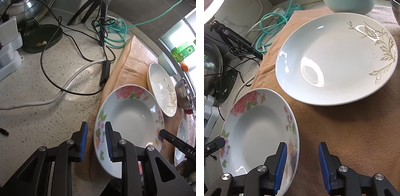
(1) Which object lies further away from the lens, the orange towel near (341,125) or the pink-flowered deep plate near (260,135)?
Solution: The pink-flowered deep plate
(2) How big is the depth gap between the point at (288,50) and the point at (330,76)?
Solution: About 3.6 cm
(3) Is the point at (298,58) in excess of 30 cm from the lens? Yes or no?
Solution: No
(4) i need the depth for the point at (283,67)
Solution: About 18.9 cm
